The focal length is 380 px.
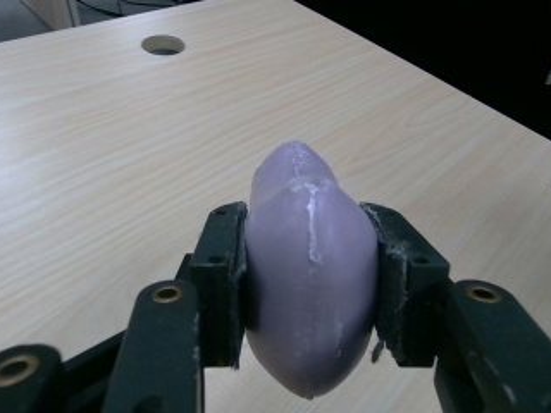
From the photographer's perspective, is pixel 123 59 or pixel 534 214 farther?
pixel 123 59

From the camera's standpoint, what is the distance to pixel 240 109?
0.384m

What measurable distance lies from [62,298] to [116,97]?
0.219 meters

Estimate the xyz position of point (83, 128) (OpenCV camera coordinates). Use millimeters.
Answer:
(-170, -70, 329)

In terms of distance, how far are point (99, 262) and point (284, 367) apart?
204 mm

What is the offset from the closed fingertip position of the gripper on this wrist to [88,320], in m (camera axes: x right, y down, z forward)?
(-0.118, 0.060, 0.104)

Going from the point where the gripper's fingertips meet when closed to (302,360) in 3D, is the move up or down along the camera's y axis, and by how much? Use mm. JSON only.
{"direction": "down", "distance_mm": 23}

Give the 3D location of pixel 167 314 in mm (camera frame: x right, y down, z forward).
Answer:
(-18, 18, 64)

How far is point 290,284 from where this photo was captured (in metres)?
0.073

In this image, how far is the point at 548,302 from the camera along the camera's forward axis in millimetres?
278

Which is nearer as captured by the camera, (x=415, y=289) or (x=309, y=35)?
(x=415, y=289)

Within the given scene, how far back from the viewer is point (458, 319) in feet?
0.209

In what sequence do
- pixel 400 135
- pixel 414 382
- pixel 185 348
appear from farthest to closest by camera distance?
1. pixel 400 135
2. pixel 414 382
3. pixel 185 348

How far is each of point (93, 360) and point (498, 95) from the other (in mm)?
759

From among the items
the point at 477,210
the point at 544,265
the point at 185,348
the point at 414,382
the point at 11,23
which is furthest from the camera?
the point at 11,23

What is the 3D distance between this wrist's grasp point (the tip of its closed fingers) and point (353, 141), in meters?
0.281

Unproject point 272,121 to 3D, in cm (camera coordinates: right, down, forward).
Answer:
(-0.3, -8.6, 37.9)

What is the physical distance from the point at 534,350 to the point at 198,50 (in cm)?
47.0

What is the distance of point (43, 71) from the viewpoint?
1.240 ft

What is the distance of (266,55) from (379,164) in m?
0.218

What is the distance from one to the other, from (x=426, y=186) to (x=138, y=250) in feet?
0.836

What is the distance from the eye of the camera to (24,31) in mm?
1916

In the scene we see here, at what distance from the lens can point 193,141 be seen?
338 mm

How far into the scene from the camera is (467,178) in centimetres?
36.5

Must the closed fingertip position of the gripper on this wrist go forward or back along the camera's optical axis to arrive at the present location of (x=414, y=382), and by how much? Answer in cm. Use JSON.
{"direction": "forward", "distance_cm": 10.9}

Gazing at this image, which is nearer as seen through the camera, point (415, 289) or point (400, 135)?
point (415, 289)

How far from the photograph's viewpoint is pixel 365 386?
217mm
